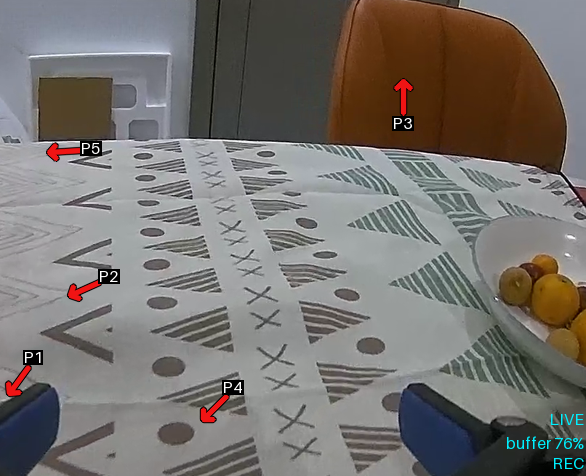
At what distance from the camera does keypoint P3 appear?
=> 32.4 in
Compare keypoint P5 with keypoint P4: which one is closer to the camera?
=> Keypoint P4
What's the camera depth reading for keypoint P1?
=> 9.9 in
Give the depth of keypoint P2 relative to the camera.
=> 12.8 in
